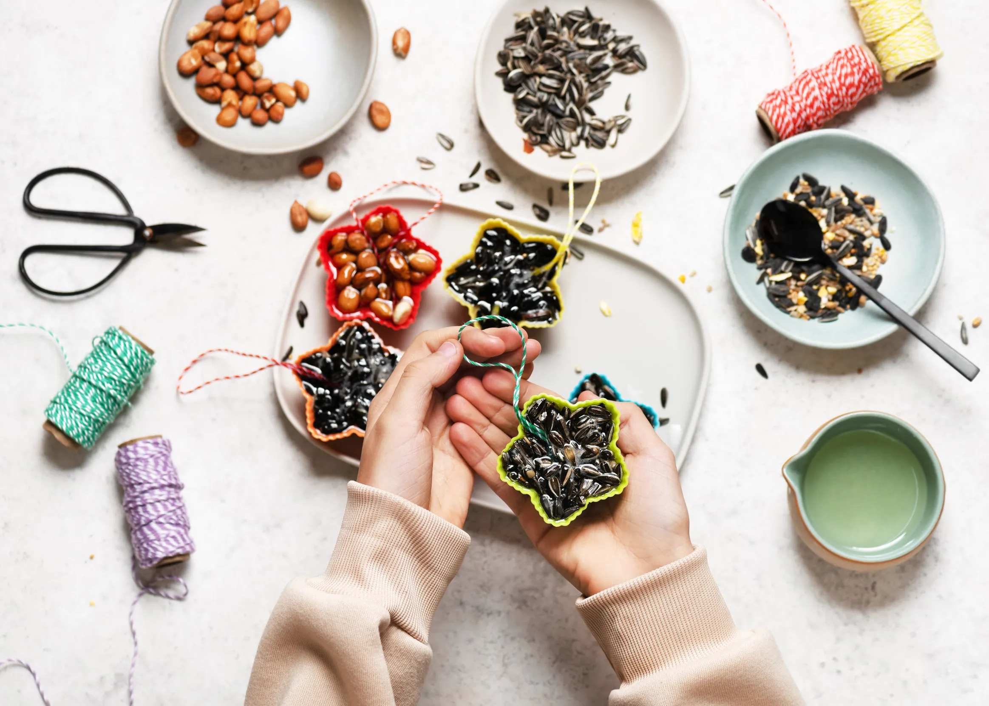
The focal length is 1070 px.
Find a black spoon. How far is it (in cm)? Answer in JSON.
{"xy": [809, 248], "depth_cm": 69.9}
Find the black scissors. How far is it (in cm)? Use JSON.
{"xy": [127, 250], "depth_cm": 71.3}
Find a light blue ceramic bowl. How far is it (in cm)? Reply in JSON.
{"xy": [866, 179], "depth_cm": 70.8}
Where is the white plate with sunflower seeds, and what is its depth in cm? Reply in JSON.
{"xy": [565, 343], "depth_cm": 70.1}
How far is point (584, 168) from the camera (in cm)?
69.8
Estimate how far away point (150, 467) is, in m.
0.682
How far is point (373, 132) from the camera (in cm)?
72.1
